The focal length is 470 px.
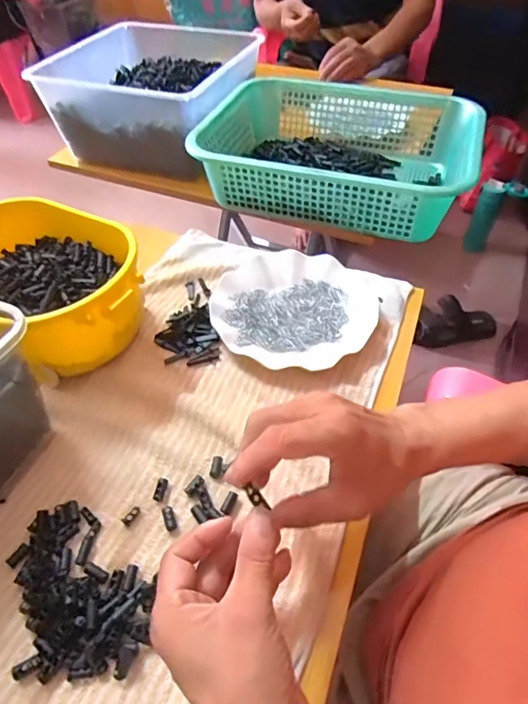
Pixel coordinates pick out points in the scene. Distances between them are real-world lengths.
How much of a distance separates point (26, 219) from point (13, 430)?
260mm

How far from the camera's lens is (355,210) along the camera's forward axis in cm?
62.1

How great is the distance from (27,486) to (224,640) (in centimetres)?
25.2

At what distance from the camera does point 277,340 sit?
0.503 meters

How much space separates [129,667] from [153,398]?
22.2 centimetres

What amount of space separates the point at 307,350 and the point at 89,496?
0.826 ft

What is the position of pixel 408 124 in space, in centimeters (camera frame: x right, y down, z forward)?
(23.7, -37.3, 76.5)

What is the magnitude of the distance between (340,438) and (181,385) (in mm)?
233

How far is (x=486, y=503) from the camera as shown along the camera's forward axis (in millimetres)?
434

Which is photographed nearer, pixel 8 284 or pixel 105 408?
pixel 105 408

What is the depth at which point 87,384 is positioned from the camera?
476mm

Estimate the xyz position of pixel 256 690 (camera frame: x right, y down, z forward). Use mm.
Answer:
(-4, 166, 229)

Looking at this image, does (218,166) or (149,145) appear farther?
(149,145)

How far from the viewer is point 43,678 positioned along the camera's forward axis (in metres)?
0.312

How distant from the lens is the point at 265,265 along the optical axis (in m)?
0.580

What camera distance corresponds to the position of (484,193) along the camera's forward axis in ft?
4.383

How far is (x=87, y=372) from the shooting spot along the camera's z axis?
0.485m

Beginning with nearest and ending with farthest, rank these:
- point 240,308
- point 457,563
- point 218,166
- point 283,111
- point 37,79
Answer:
1. point 457,563
2. point 240,308
3. point 218,166
4. point 37,79
5. point 283,111

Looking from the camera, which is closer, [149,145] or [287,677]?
[287,677]

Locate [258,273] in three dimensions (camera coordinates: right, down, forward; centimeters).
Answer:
(-0.7, -9.6, 57.3)

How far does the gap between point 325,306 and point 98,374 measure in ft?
0.852

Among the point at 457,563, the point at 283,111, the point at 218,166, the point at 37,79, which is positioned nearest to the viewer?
the point at 457,563

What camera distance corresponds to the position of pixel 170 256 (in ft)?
2.032
